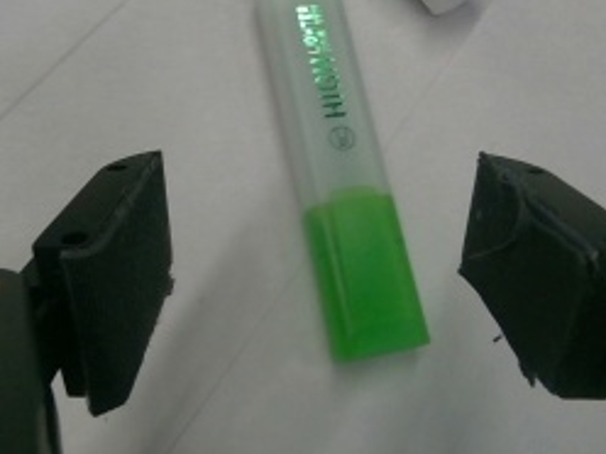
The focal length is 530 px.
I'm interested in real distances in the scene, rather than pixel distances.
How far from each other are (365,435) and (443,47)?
122 millimetres

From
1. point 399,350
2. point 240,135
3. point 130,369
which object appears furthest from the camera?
point 240,135

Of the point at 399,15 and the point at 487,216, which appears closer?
the point at 487,216

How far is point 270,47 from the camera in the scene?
0.15m

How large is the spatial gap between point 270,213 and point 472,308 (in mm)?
61

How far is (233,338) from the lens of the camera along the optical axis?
0.440 feet

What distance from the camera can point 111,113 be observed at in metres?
0.15

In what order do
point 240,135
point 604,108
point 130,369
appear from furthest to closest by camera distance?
point 604,108, point 240,135, point 130,369

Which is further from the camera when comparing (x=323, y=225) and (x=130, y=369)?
(x=323, y=225)

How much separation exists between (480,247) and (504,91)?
0.08 meters

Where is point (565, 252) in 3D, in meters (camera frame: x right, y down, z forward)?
(0.040, 0.004, 0.081)

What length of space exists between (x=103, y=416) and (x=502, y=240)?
0.320 ft

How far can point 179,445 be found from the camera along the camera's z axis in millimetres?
124

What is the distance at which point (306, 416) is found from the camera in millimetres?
130

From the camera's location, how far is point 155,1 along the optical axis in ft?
0.54

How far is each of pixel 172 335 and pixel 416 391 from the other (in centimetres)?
6.4

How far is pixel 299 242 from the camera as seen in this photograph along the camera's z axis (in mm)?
145

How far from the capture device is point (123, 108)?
0.15m

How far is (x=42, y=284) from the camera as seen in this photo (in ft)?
0.25

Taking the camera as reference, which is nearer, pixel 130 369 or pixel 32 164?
pixel 130 369

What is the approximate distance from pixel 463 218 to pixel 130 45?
11.1 cm

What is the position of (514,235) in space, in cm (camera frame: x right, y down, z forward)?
(3.7, 0.2, 9.5)

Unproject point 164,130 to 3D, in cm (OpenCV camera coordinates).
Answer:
(-3.9, -2.7, 15.0)
